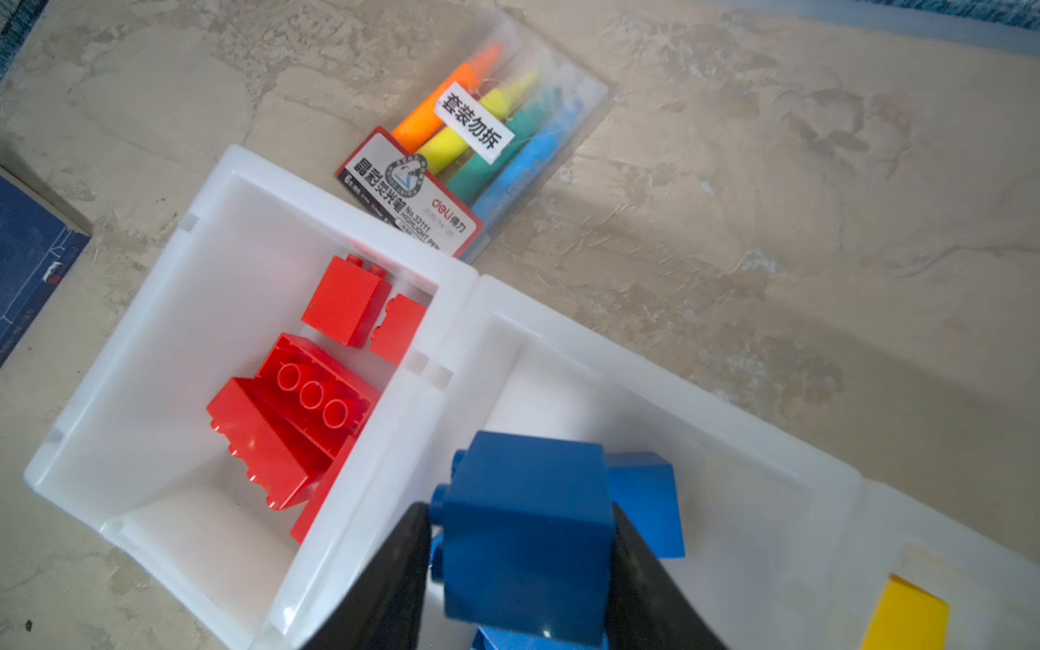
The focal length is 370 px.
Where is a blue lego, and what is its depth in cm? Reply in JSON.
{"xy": [526, 528], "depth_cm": 7.9}
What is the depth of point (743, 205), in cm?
19.4
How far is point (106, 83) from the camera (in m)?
0.284
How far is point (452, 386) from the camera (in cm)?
11.8
